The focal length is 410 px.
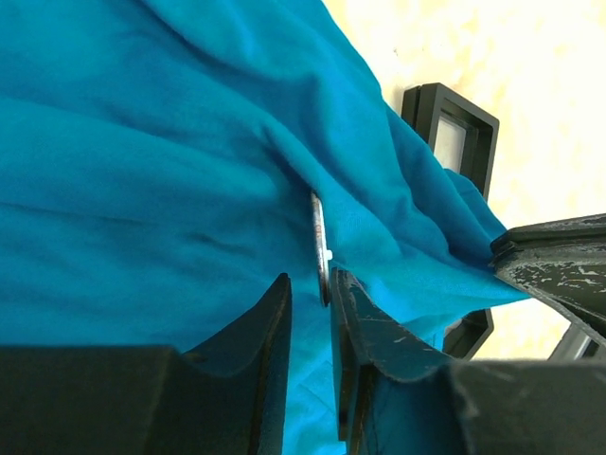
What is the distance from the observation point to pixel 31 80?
5.00 inches

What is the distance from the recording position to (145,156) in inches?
5.16

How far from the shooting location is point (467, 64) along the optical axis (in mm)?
269

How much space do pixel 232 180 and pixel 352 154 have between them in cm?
4.4

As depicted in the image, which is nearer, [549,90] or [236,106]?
[236,106]

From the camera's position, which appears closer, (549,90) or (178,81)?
(178,81)

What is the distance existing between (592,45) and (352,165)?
40.5 centimetres

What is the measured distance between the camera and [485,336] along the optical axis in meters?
0.265

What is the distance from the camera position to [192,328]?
0.159 meters

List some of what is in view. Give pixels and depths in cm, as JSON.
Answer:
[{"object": "brooch", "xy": [319, 248], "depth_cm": 14.3}]

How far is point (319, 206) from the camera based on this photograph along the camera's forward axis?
14.2 cm

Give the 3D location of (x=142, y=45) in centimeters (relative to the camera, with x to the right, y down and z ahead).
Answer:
(-5.4, -6.2, 13.9)

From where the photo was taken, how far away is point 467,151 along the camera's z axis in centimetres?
26.5

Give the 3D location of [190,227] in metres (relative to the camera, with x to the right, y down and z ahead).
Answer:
(-0.041, 0.000, 0.150)

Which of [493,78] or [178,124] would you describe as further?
[493,78]

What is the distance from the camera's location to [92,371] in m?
0.033

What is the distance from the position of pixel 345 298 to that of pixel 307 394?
0.331ft

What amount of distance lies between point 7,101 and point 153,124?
40mm
